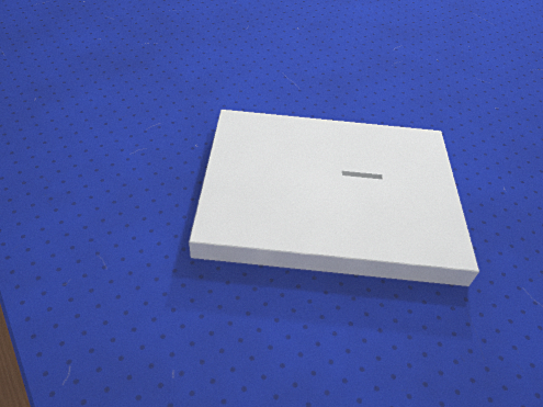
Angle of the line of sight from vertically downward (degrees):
42
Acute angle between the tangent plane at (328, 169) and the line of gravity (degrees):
90
